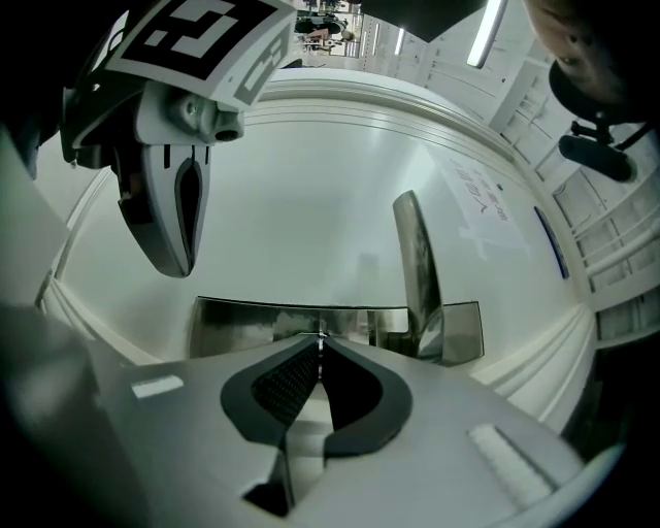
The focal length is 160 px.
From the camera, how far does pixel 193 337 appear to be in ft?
0.378

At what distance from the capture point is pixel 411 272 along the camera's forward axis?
0.102m

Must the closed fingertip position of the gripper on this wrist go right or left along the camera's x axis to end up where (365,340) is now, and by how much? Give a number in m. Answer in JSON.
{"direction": "right", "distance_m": 0.039}

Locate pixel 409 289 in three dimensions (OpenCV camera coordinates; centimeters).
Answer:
(5.8, 2.1, 10.1)

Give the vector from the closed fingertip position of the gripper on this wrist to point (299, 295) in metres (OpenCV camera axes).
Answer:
(-0.021, -0.018, 0.043)

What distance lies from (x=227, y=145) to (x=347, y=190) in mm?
301

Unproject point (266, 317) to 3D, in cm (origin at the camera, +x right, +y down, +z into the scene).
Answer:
(-5.6, 5.2, 13.0)

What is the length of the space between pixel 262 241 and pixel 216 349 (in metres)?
0.122

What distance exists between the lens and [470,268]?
173 mm

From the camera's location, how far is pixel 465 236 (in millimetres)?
195

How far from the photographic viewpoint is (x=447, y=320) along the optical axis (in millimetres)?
141

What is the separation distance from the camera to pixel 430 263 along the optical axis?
9.3cm

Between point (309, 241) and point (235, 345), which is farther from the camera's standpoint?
point (309, 241)

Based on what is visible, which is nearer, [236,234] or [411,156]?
[236,234]

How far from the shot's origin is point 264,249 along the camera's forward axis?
168 mm

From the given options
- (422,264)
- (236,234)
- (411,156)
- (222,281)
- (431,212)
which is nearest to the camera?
(422,264)

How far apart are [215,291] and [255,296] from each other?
0.158ft

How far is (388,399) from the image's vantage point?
0.046m

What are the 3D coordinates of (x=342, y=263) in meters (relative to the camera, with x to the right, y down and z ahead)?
(0.016, 0.004, 0.166)

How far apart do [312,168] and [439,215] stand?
0.216m

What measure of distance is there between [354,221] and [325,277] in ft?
0.270

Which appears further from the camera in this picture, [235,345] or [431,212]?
[431,212]

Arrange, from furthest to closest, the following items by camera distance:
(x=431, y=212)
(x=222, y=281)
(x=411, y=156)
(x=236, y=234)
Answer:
1. (x=411, y=156)
2. (x=431, y=212)
3. (x=236, y=234)
4. (x=222, y=281)

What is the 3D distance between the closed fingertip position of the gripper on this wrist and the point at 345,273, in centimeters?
7.2

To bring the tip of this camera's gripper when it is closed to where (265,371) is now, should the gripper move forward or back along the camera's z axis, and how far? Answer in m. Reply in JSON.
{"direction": "back", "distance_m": 0.045}

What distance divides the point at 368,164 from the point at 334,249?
7.25 inches

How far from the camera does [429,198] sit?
0.726 ft
